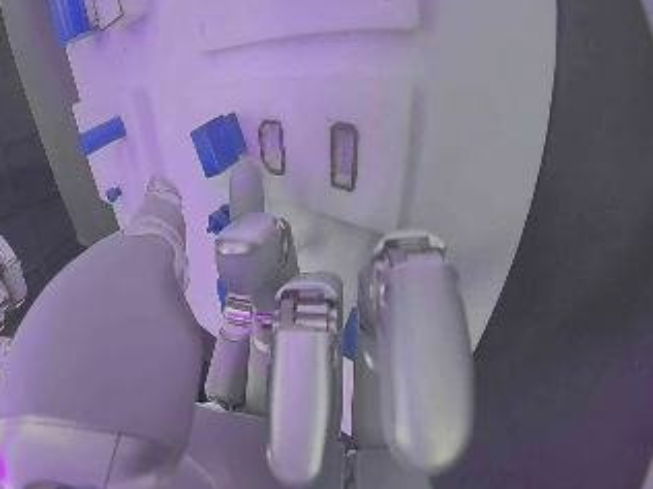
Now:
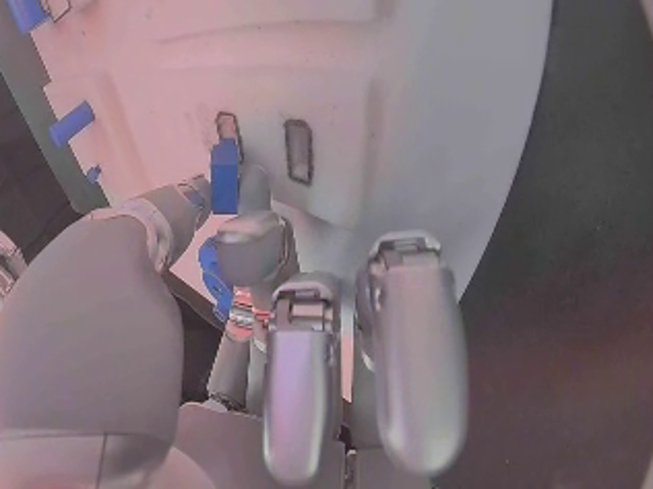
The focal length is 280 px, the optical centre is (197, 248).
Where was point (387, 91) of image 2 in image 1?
[426, 96]
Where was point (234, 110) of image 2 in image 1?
[280, 118]
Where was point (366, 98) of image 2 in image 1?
[409, 100]
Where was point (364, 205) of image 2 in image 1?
[402, 212]
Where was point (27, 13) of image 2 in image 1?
[72, 22]
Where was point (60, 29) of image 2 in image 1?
[101, 46]
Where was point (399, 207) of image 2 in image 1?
[436, 211]
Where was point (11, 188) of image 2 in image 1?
[18, 215]
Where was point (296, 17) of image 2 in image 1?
[349, 26]
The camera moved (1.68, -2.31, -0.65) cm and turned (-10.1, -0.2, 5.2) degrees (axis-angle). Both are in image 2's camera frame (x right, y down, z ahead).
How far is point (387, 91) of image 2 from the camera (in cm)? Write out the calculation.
Same point in image 1: (426, 96)
Lens distortion: too large to triangulate
Estimated depth: about 7.2 cm
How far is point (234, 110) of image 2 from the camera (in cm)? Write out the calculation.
Same point in image 1: (280, 118)
Lens distortion: too large to triangulate
Estimated depth: about 11.8 cm
